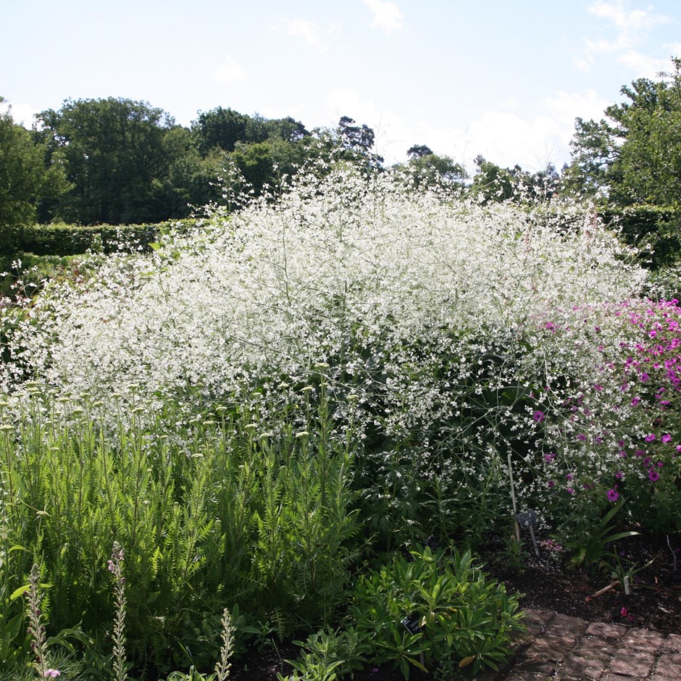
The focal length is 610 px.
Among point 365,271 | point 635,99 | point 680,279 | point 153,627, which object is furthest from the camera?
point 635,99

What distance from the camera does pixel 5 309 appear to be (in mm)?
5660

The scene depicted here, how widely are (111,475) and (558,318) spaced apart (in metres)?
2.98

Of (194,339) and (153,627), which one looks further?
(194,339)

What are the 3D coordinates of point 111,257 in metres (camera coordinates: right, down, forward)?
(-2.24, -0.81, 5.99)

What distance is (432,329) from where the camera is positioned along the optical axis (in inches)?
160

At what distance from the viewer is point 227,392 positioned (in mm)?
4305

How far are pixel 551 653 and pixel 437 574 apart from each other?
0.58 m

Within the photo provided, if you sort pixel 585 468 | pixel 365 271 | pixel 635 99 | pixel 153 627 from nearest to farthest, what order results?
pixel 153 627, pixel 585 468, pixel 365 271, pixel 635 99

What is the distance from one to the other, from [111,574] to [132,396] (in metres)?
1.48

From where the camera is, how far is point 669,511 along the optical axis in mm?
3531

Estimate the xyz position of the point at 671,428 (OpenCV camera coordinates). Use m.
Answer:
(2.09, 0.56, 3.88)

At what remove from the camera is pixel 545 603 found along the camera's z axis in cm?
317

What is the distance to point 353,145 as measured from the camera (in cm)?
604

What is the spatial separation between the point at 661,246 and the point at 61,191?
74.8ft

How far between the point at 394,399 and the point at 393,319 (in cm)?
87

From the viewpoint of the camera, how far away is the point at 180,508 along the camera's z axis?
2.69 meters

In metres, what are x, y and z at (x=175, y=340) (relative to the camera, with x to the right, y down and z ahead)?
(-1.15, 0.00, 4.30)

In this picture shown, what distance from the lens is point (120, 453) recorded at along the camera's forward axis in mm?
3635

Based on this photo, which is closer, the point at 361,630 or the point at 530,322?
the point at 361,630

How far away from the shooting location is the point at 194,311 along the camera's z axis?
4.47 meters

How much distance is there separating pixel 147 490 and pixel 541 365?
248 centimetres

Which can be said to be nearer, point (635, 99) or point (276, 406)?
point (276, 406)
